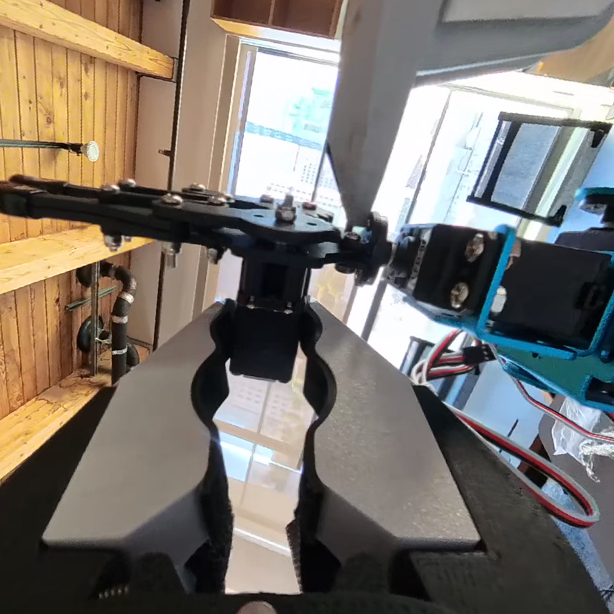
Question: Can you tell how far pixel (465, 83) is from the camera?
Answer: I'd estimate 121.0 in.

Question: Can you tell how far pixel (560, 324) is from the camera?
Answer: I'd estimate 4.2 in.

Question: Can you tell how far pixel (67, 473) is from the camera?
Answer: I'd estimate 2.7 in.

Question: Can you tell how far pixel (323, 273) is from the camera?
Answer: I'd estimate 148.5 in.

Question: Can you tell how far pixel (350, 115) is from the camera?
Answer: I'd estimate 4.3 in.

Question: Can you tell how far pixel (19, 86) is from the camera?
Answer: I'd estimate 86.8 in.

